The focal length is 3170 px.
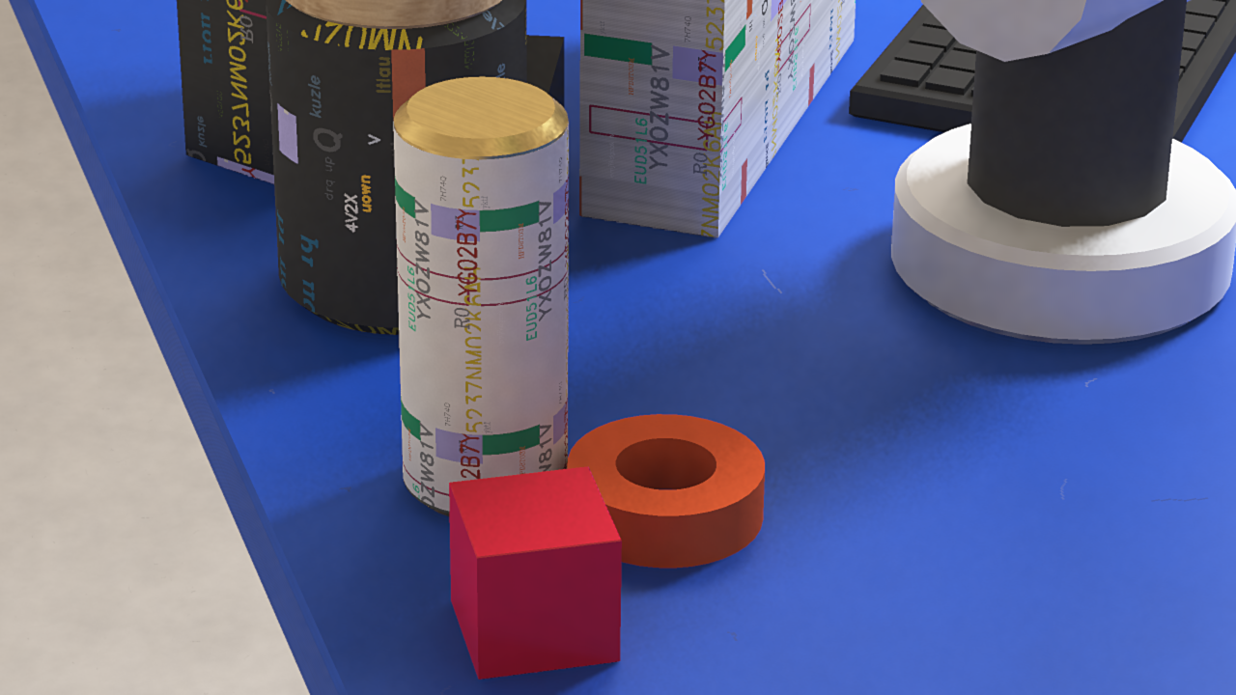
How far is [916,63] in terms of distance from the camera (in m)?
1.288

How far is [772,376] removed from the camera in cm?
109.1

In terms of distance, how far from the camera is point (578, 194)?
3.985 ft

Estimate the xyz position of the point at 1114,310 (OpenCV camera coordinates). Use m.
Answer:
(0.173, -0.013, 1.104)

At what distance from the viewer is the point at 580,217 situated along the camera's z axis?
1.197 m

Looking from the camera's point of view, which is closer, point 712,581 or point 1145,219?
point 712,581

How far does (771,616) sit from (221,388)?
227 mm

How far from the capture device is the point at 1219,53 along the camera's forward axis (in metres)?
1.305

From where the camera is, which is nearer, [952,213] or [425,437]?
[425,437]

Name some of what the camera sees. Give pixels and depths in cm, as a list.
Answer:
- cube [535,572]: 91.7 cm

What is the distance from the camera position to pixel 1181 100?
49.69 inches

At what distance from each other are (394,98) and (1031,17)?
215mm

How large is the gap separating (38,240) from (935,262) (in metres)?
2.088

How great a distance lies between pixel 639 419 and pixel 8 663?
5.022ft

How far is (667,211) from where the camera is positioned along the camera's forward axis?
1184mm

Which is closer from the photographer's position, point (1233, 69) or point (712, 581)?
point (712, 581)

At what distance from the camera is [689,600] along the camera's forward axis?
0.968 m

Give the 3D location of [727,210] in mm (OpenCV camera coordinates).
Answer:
(41, -51, 1189)
